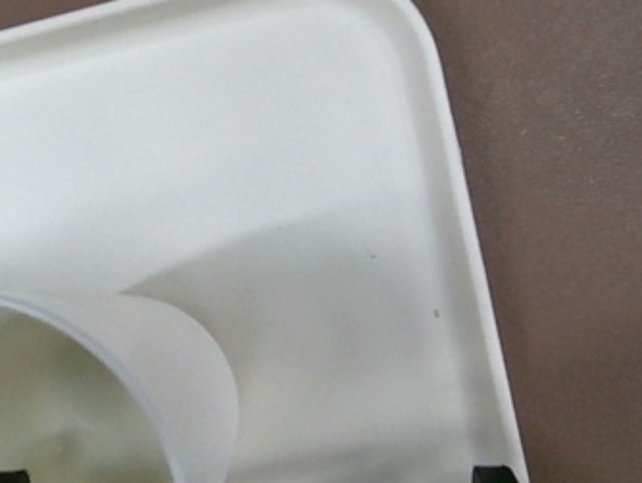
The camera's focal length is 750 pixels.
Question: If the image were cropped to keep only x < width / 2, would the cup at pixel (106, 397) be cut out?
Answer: no

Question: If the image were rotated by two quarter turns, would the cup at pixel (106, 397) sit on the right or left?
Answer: right

